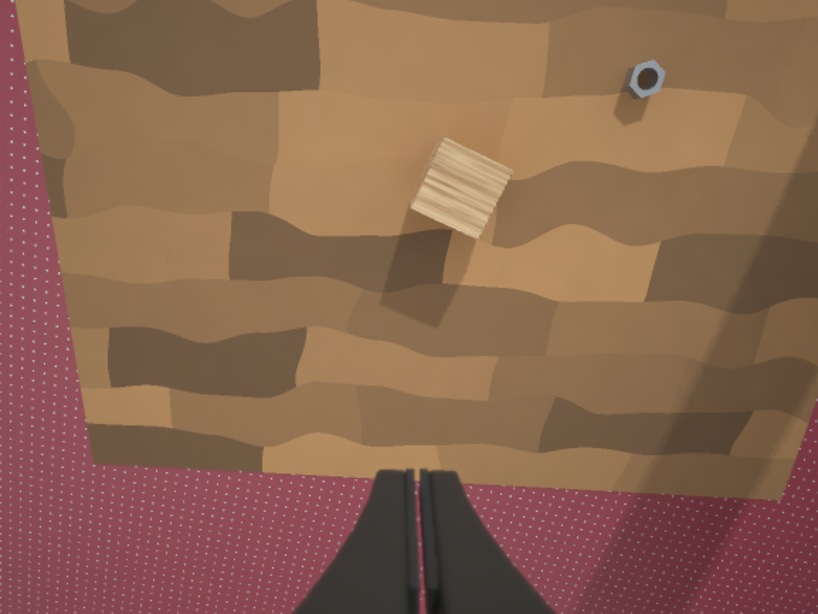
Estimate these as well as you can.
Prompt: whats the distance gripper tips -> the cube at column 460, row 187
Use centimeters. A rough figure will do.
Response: around 21cm

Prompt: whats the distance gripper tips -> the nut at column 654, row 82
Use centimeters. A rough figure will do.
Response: around 31cm

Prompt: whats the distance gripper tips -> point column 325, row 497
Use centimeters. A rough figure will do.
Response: around 35cm

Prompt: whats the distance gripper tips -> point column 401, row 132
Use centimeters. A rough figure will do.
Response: around 26cm

